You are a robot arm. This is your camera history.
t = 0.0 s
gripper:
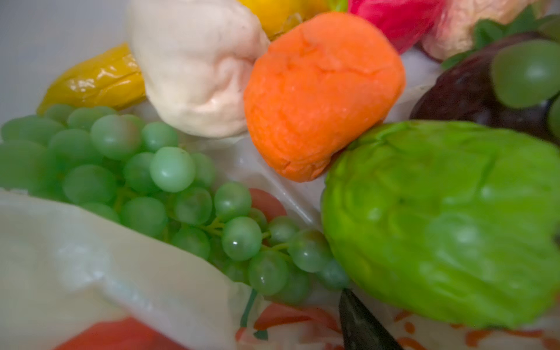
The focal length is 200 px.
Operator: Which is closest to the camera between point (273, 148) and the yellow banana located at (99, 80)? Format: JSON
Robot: {"estimate": "point (273, 148)"}
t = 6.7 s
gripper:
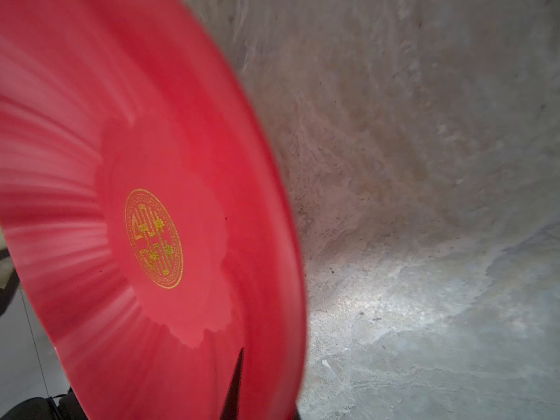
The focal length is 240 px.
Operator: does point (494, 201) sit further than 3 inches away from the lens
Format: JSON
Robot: {"estimate": true}
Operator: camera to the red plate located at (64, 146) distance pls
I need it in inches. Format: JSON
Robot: {"estimate_in": 5.7}
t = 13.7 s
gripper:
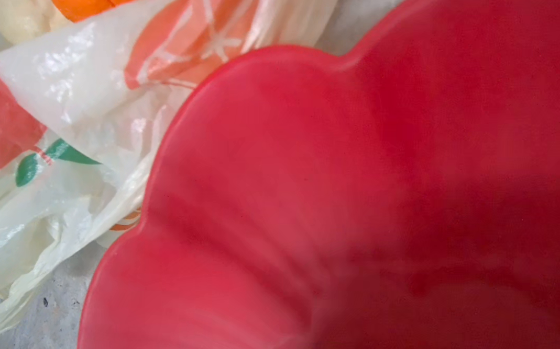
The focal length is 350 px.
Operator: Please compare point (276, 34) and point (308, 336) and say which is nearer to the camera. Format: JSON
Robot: {"estimate": "point (276, 34)"}
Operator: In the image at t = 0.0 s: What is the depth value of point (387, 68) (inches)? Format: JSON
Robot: {"estimate_in": 2.7}
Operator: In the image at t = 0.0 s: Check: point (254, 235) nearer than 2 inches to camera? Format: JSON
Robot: {"estimate": false}
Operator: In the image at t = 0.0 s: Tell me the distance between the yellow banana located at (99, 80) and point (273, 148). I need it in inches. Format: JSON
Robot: {"estimate_in": 5.2}
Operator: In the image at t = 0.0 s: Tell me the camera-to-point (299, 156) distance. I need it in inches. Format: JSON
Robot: {"estimate_in": 3.1}
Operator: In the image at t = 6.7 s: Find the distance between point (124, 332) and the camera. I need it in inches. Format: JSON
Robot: {"estimate_in": 6.3}
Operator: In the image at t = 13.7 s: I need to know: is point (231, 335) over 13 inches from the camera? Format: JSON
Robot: {"estimate": false}
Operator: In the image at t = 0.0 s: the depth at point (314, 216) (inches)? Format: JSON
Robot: {"estimate_in": 4.6}
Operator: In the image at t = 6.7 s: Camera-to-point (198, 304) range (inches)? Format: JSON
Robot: {"estimate_in": 5.2}
